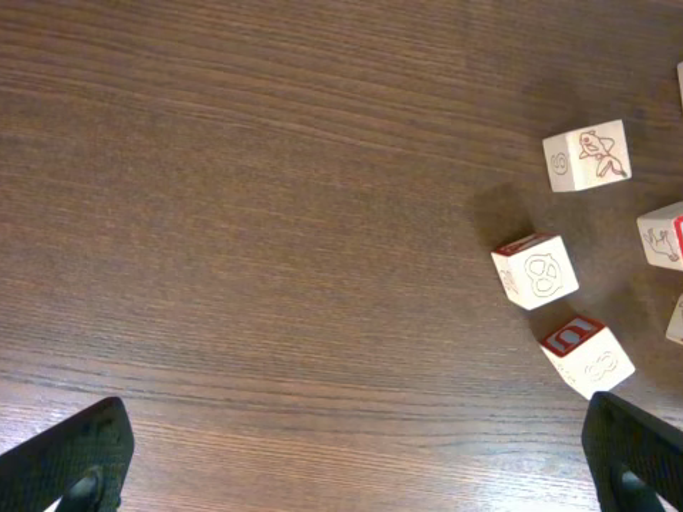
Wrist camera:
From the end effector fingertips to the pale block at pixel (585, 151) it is 19.8 cm.
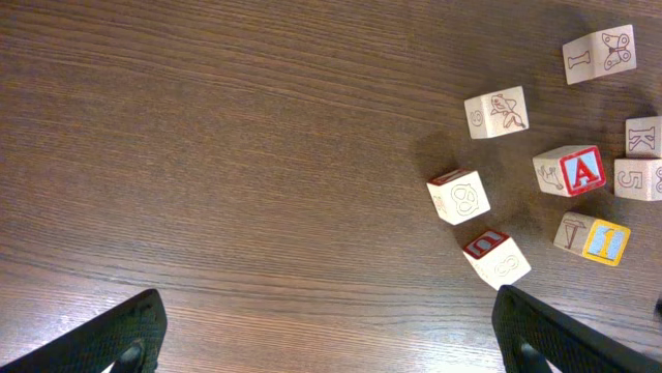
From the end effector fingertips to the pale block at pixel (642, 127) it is 29.4 cm.
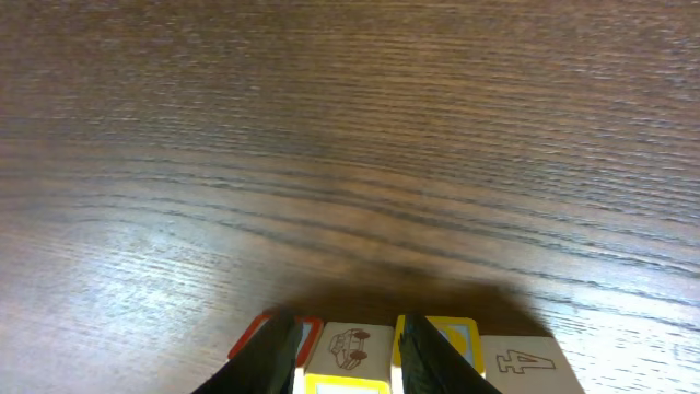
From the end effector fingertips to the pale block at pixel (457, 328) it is 5.3 cm.
